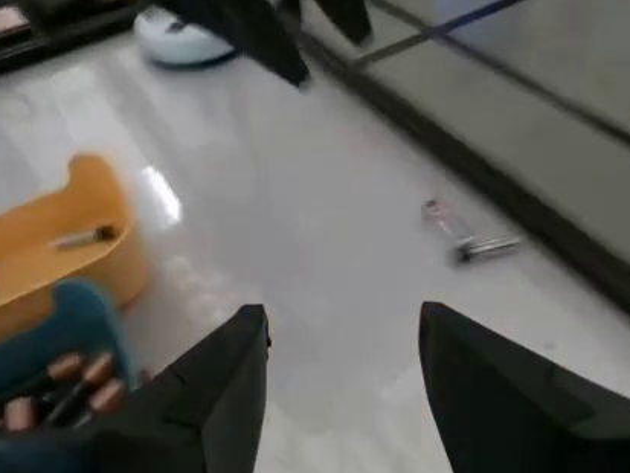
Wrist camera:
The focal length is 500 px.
1. How far does the spot at pixel (360, 151) lie from the point of view of this shot (cm)?
40.5 centimetres, roughly.
2. Guess how far the spot at pixel (200, 148) is from the lens. (in cm)
The depth is 42.3 centimetres.
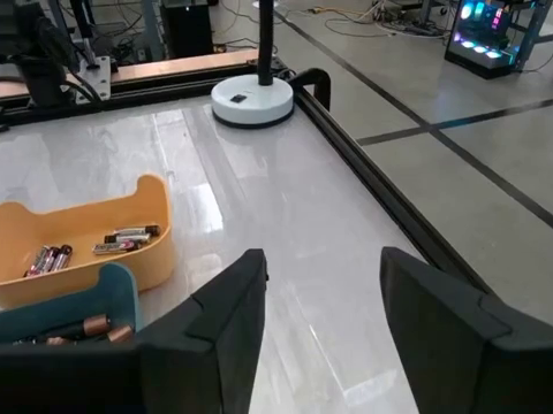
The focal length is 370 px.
3. How far does the spot at pixel (419, 350) lie from the point of view of this shot (cm)?
7.9 centimetres, roughly.
4. Guess how far the spot at pixel (477, 166) is from the lens. (in cm)
The depth is 187.2 centimetres.
